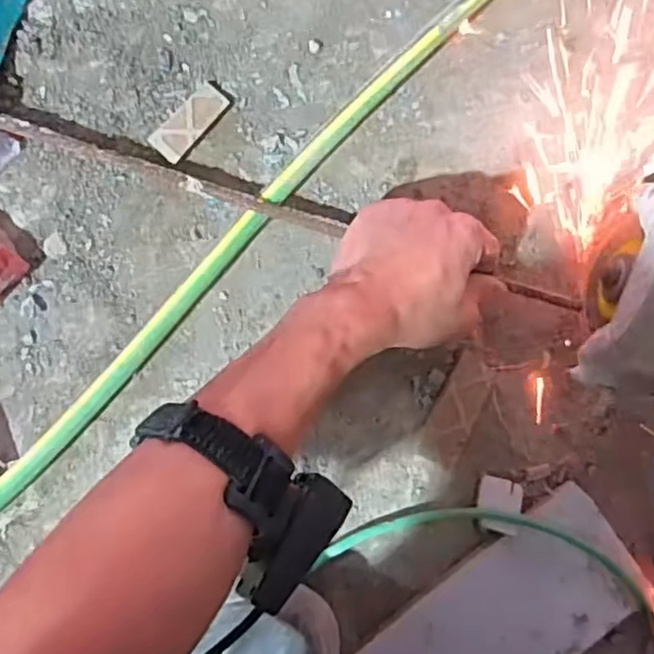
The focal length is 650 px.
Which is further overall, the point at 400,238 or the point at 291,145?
the point at 291,145

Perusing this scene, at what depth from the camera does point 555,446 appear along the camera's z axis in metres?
0.496

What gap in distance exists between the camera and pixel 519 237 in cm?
48.7

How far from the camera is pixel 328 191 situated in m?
0.462

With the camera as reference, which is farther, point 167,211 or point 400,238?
point 167,211

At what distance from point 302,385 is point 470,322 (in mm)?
140

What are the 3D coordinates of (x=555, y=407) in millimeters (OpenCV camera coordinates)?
(165, 55, 495)

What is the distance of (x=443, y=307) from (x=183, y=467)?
0.182 metres

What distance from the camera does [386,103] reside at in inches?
18.23

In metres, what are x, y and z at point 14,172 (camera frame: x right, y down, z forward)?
(-0.212, -0.106, 0.425)

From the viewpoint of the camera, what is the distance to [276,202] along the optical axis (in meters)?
0.444

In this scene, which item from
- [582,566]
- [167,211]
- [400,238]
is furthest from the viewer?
[582,566]

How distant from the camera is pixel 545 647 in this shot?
1.618 feet

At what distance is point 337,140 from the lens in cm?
45.0

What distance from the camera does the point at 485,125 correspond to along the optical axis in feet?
1.549

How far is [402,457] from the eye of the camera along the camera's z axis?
1.573 feet

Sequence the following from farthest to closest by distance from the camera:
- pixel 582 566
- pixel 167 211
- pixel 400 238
pixel 582 566 → pixel 167 211 → pixel 400 238

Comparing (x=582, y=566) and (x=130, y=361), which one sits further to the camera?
(x=582, y=566)

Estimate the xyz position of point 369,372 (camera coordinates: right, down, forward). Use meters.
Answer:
(0.029, 0.029, 0.475)

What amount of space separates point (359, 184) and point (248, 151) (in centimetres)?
8.3

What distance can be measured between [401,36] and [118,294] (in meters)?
0.274

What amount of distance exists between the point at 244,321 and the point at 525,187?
0.227 m

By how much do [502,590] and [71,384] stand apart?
33.0 cm
